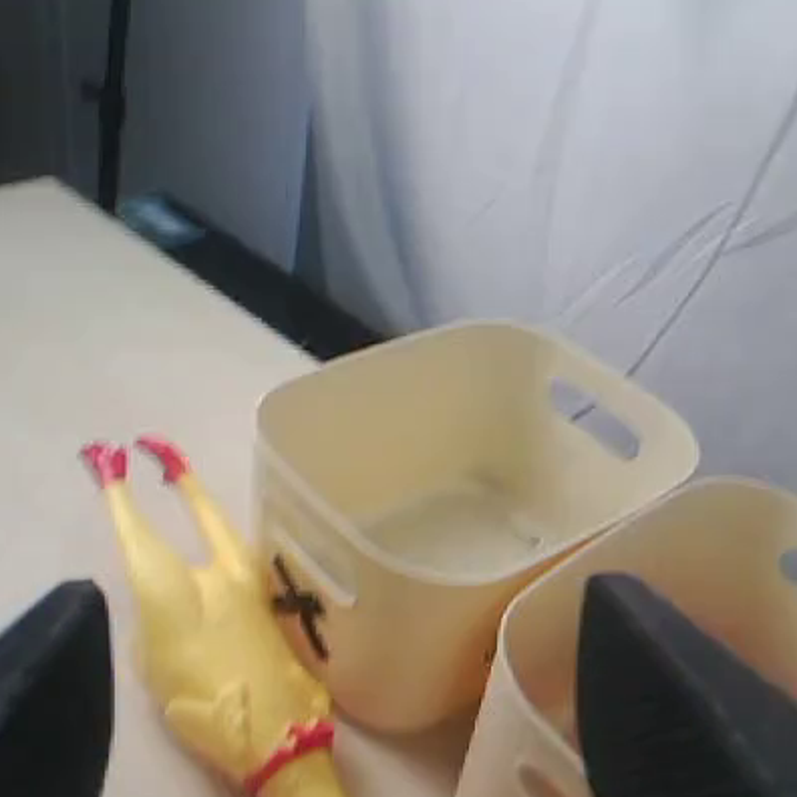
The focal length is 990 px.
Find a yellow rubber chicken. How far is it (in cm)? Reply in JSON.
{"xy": [236, 695], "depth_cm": 47.8}
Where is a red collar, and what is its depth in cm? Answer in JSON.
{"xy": [306, 737], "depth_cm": 47.6}
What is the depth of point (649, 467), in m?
0.619
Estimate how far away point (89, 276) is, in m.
0.900
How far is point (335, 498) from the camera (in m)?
0.656
